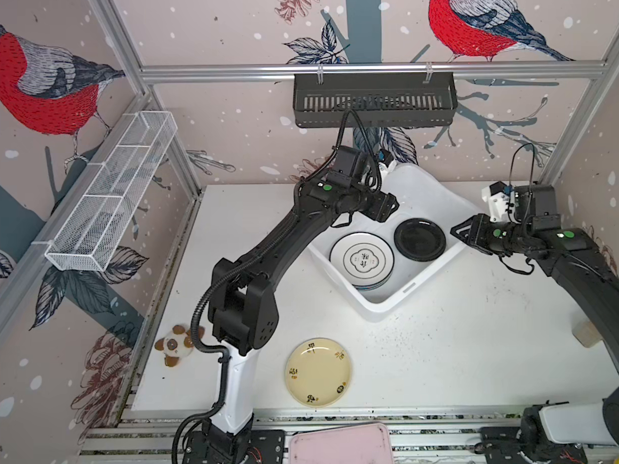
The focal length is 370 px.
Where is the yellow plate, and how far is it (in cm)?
(318, 373), 85.2 cm
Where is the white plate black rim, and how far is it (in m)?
(364, 258), 1.027 m
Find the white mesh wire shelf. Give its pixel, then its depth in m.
(106, 209), 0.768 m
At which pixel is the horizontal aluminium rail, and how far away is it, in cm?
(379, 69), 95.7 cm
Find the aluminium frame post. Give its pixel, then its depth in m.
(149, 99), 0.981 m
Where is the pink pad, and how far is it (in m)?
(326, 454), 0.716 m
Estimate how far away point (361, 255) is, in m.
1.03
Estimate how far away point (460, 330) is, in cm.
90.8
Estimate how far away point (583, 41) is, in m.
0.90
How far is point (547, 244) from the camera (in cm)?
57.1
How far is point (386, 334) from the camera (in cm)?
91.2
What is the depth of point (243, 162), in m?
1.21
